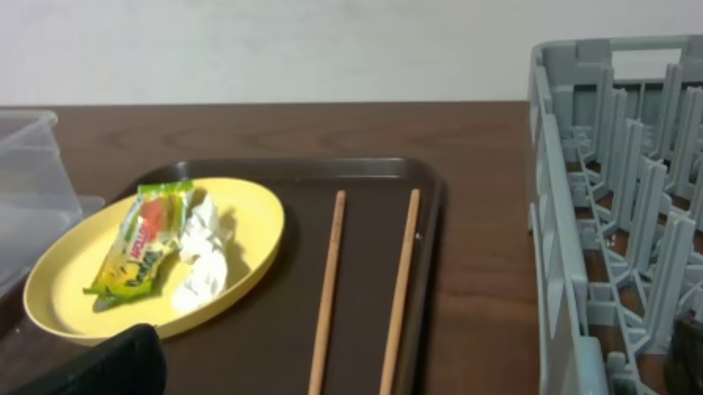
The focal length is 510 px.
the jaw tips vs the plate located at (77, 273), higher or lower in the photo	Lower.
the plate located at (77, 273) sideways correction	25.0 centimetres left.
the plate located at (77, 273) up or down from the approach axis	Down.
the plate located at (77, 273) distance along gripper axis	24.6 centimetres.
